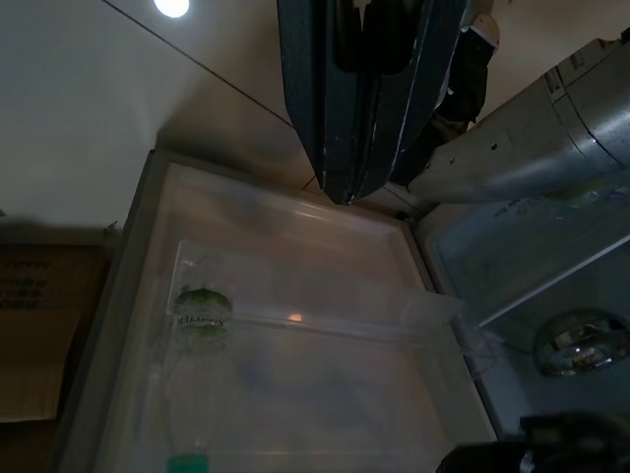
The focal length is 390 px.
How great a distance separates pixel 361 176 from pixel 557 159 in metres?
0.318

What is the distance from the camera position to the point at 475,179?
40.9cm

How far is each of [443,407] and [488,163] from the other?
352mm

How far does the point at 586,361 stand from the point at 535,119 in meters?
0.542

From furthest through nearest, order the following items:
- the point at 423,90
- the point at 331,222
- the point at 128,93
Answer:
the point at 331,222
the point at 128,93
the point at 423,90

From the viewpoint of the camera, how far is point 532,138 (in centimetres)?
35.0

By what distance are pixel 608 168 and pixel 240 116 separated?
510mm

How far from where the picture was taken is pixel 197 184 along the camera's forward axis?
67.7 cm

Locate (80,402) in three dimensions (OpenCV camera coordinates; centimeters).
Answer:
(-22.3, 15.0, 36.8)

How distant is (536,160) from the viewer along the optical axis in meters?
0.348

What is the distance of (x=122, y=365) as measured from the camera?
389 mm

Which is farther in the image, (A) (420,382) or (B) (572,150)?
(A) (420,382)

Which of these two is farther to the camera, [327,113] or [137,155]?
[137,155]

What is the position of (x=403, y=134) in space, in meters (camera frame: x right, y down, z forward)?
(0.018, -0.022, 0.080)

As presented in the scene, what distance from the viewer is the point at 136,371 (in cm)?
39.2

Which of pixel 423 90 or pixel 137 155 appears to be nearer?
pixel 423 90

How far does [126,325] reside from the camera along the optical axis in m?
0.414

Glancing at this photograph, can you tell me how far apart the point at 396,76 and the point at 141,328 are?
423 millimetres

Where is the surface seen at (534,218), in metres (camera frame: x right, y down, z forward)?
(0.372, -0.044, 0.661)

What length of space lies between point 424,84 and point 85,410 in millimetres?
416

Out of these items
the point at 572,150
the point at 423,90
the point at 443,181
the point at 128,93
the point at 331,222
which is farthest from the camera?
the point at 331,222

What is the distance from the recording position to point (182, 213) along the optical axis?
1.997ft

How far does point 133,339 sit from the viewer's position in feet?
1.346
